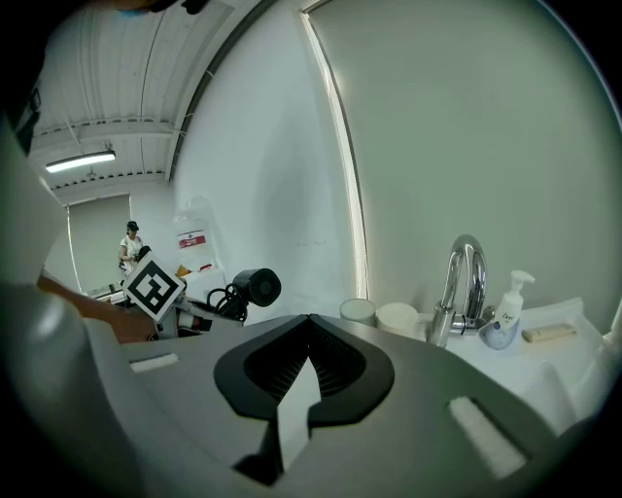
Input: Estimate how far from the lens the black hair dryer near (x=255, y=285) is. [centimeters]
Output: 25.7 centimeters
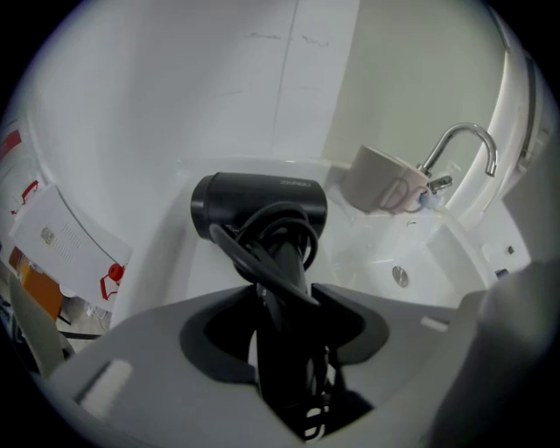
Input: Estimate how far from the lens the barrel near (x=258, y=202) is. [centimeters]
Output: 10.5 centimeters
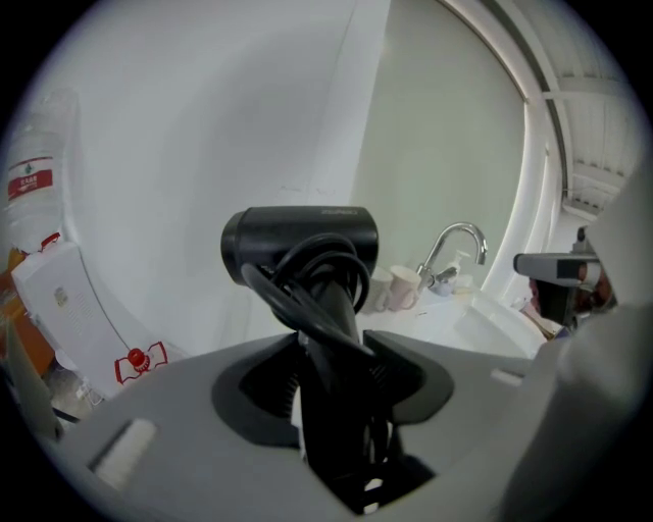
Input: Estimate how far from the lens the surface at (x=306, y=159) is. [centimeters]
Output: 27.3 centimeters
